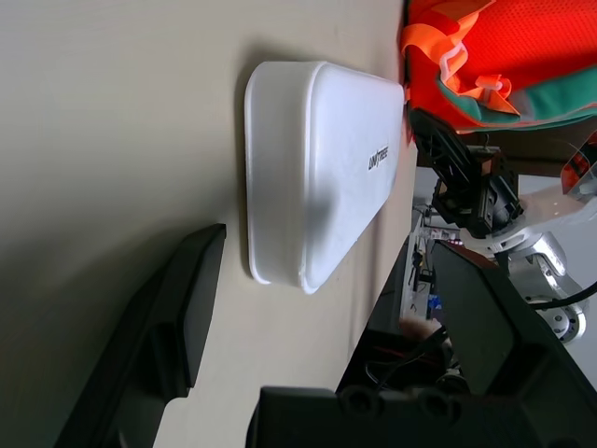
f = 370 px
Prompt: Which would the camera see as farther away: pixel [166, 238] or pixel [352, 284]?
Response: pixel [352, 284]

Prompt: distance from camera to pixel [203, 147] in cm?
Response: 11.9 centimeters

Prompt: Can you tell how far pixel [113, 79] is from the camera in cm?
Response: 8.7 centimeters

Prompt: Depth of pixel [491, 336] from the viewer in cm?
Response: 8.8 centimeters

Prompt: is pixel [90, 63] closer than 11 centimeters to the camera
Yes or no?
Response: yes

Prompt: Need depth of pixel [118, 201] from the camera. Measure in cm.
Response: 9.2 centimeters

